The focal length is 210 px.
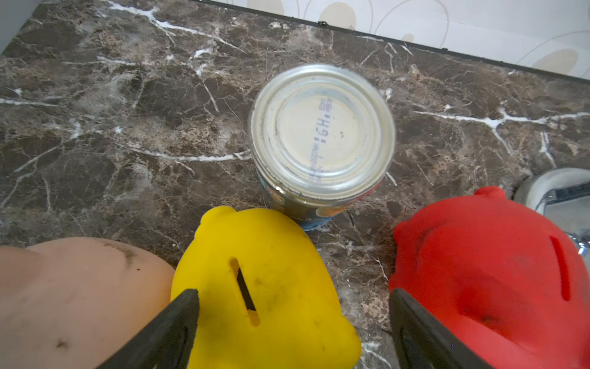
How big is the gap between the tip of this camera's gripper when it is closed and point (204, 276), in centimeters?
4.6

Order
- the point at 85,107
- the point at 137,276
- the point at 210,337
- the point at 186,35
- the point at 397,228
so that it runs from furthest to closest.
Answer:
1. the point at 186,35
2. the point at 85,107
3. the point at 397,228
4. the point at 137,276
5. the point at 210,337

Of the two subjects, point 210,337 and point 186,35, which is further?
point 186,35

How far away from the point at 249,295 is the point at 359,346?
0.181 feet

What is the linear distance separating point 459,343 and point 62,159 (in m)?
0.336

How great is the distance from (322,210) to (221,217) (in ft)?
0.208

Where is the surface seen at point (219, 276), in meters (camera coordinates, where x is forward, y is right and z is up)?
(0.103, -0.036, -0.043)

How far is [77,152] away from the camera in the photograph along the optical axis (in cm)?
21.7

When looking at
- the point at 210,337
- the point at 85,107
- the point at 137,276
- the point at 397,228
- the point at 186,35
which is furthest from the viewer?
the point at 186,35

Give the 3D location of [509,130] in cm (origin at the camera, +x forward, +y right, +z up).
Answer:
(26.1, 27.5, 6.4)

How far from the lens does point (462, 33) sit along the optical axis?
0.302 metres

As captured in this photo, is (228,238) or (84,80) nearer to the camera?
(228,238)

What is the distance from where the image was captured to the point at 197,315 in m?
0.094

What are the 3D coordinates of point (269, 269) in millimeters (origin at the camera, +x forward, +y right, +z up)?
(106, -12, -41)

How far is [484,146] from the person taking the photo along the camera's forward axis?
9.91 inches

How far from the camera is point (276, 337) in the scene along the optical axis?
0.309ft

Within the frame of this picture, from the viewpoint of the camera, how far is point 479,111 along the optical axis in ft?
0.876

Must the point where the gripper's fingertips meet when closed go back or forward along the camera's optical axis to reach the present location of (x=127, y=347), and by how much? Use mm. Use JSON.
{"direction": "back", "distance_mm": 32}

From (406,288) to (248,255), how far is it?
0.405 feet

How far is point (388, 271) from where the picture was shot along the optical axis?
0.203m

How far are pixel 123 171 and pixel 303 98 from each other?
0.207m

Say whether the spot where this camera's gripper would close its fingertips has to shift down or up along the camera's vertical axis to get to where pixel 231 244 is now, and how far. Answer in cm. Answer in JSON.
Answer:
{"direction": "up", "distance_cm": 2.0}

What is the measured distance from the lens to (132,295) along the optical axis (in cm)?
11.5

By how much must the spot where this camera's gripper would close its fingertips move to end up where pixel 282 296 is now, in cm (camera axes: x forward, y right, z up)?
(0.7, -0.5, -0.1)

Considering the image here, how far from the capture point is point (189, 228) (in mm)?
202

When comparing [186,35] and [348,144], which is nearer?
[348,144]

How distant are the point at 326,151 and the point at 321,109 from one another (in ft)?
0.083
